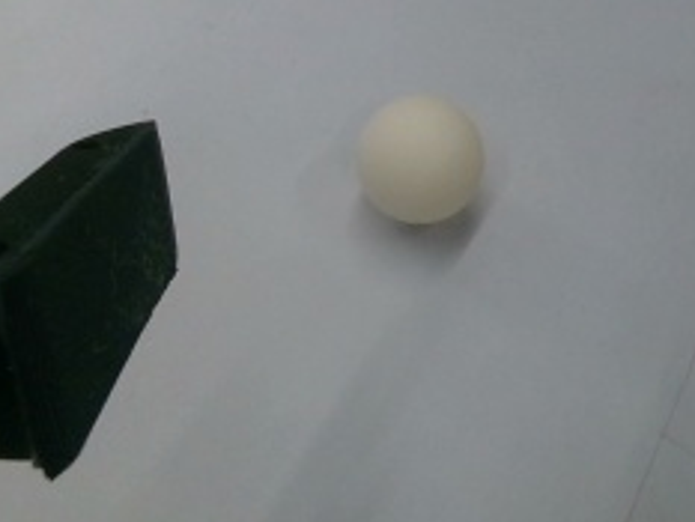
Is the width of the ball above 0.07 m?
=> no
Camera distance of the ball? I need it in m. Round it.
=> around 0.19 m
